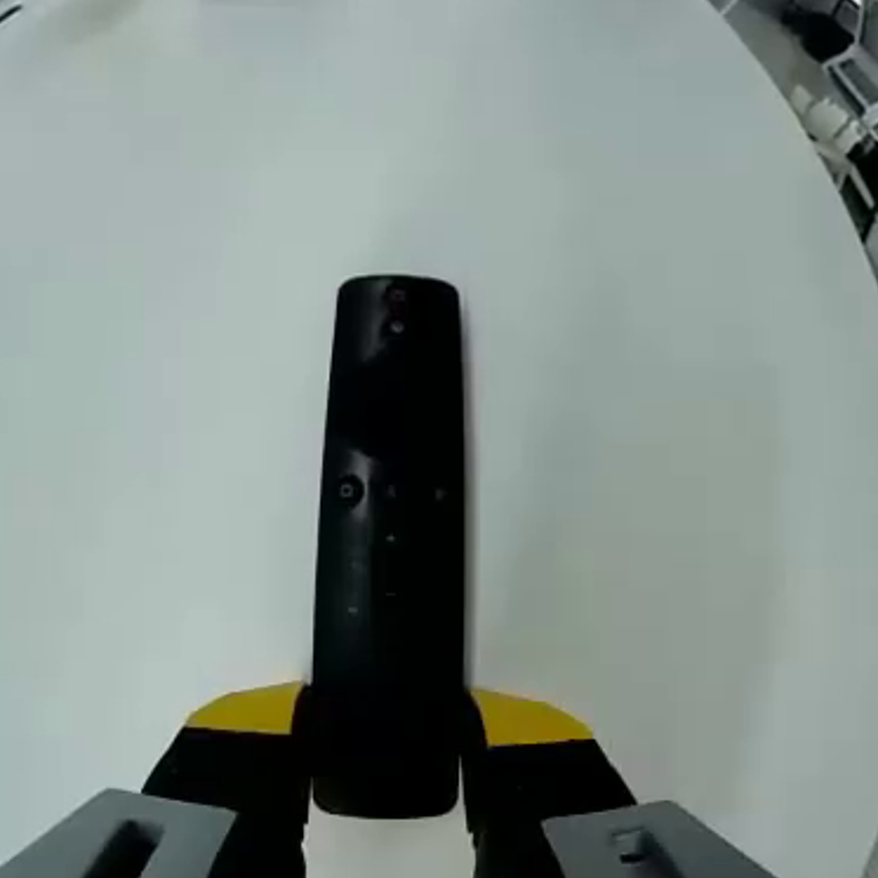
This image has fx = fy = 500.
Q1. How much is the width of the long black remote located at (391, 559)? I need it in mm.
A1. 34

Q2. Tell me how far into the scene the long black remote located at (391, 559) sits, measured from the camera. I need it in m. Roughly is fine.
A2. 0.11

